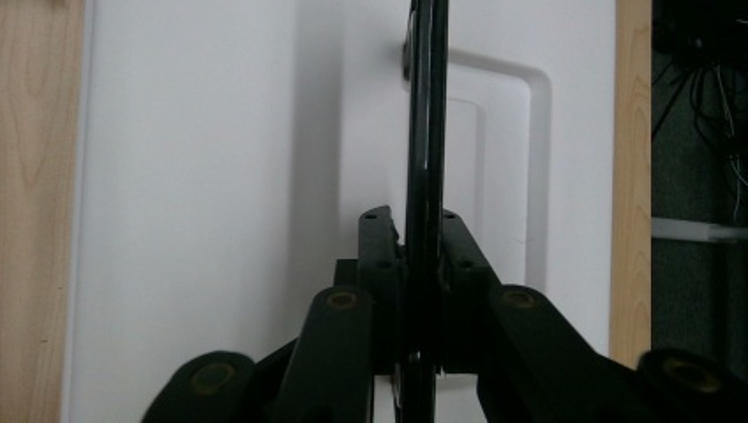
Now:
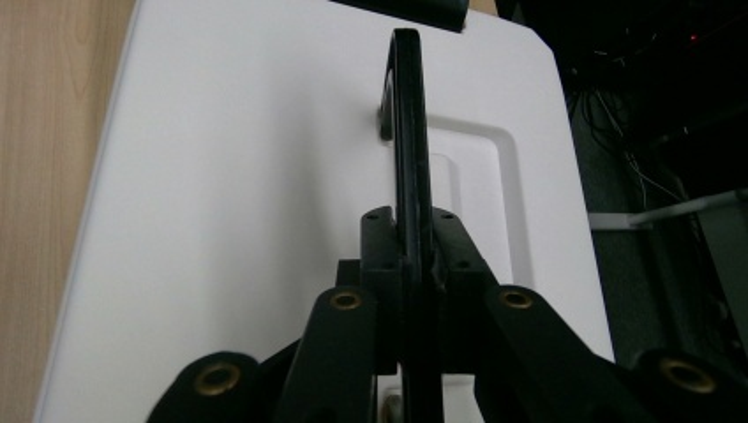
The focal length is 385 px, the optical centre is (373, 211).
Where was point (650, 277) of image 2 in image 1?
[714, 296]
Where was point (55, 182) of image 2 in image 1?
out of view
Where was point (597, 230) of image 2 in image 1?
[665, 238]
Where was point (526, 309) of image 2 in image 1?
on the gripper
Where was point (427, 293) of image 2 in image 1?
on the gripper
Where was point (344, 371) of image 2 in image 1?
on the gripper
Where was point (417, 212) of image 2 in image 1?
moved
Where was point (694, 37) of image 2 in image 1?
out of view
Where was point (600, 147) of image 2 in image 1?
[700, 139]
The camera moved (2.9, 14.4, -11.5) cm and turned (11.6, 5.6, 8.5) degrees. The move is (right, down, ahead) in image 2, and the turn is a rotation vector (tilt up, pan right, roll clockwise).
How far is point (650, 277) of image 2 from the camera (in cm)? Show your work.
Match in image 1: (714, 296)
Lens distortion: small
Corrected for the turn = (714, 296) rotated by (-11.6, -5.6, -8.5) degrees = (681, 323)
Disparity in y = 323 - 277 = 46 px
Pixels from centre = 323 - 211 = 112 px
Depth = (focal length * move down - pixels from centre * move ahead) / disparity = (385 * 14.4 - 112 * (-11.5)) / 46 = (5544 - (-1288)) / 46 = 6832 / 46 = 148.5 cm
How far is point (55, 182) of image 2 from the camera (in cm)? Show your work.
Match in image 1: out of view, so can't triangulate
Depth by eye ~ 27.8 cm
